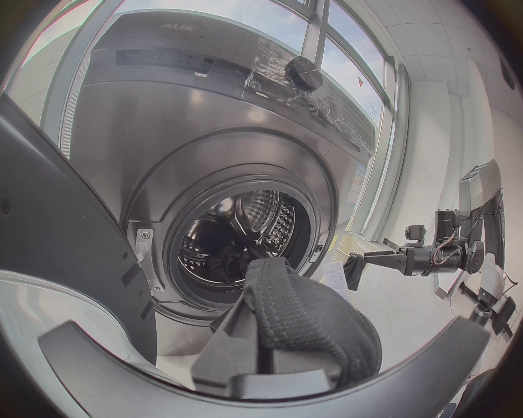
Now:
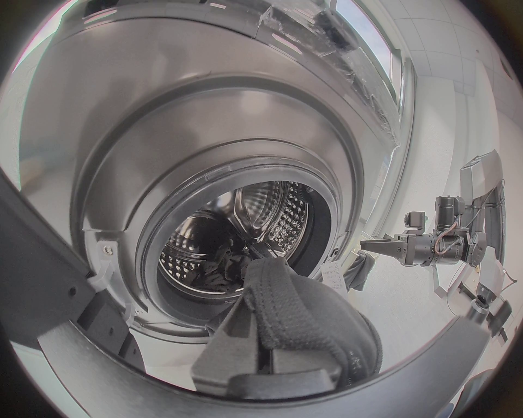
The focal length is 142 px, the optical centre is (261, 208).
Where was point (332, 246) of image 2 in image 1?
[314, 242]
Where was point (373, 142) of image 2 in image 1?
[343, 156]
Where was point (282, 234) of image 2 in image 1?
[278, 236]
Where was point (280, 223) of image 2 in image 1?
[276, 227]
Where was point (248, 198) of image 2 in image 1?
[248, 205]
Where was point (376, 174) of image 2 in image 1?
[351, 182]
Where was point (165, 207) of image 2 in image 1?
[191, 207]
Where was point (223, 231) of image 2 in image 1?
[226, 234]
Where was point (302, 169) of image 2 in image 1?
[280, 182]
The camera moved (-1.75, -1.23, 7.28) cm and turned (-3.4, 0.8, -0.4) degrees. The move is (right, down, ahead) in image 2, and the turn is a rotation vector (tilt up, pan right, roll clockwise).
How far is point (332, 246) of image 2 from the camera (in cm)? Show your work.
Match in image 1: (314, 242)
Lens distortion: too large to triangulate
Depth: about 27.1 cm
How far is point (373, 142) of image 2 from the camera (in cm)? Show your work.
Match in image 1: (343, 156)
Lens distortion: too large to triangulate
Depth: about 18.7 cm
